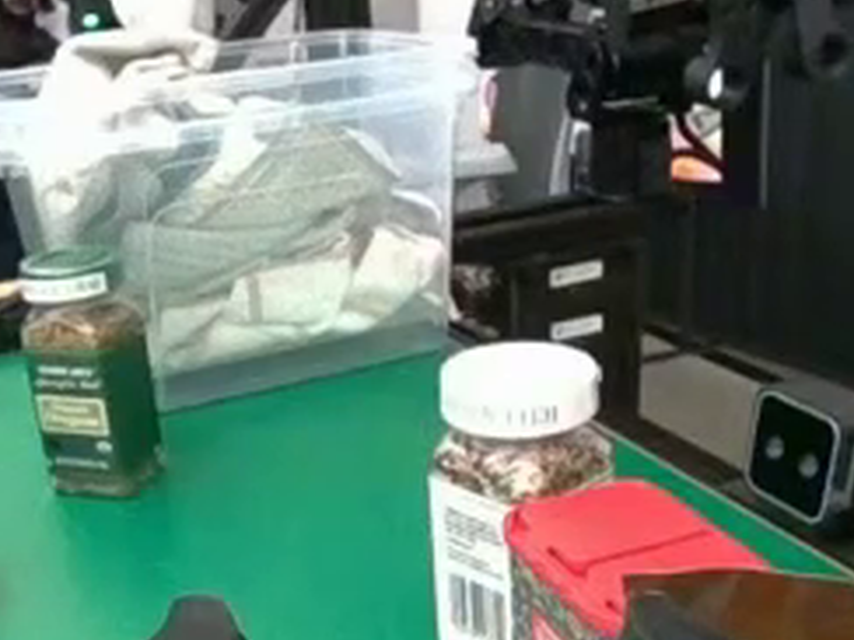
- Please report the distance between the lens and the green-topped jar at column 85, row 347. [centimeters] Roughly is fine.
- 52 centimeters
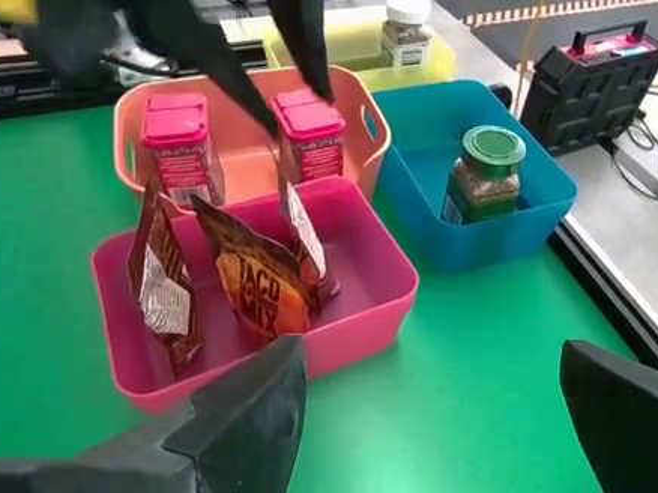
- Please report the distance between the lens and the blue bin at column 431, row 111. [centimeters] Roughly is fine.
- 50 centimeters
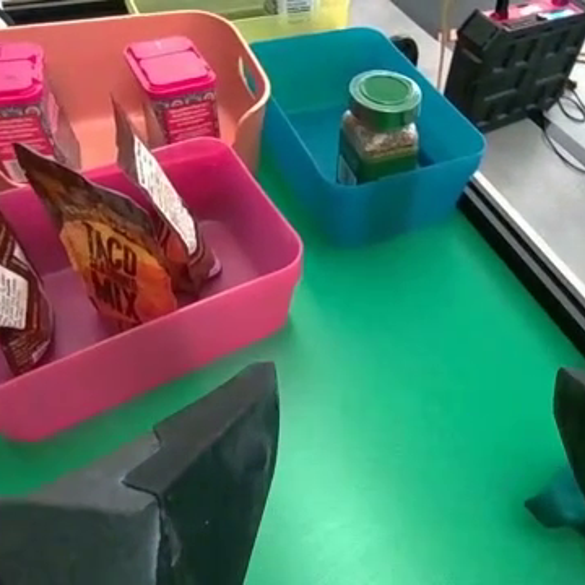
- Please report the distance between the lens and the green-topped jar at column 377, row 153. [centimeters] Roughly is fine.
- 34 centimeters
